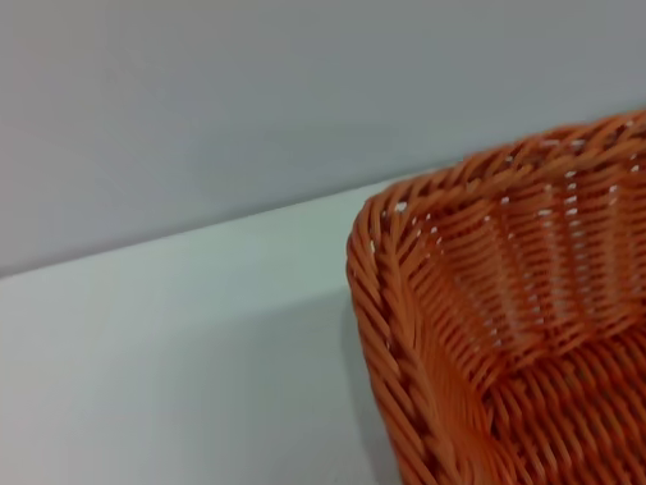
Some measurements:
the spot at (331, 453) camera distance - 31.7 cm.
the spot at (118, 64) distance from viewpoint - 32.7 cm.
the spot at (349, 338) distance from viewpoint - 35.5 cm.
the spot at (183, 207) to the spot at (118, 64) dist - 9.5 cm.
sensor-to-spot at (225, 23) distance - 33.1 cm.
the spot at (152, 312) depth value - 37.8 cm.
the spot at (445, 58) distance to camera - 38.9 cm.
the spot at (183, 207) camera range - 40.3 cm.
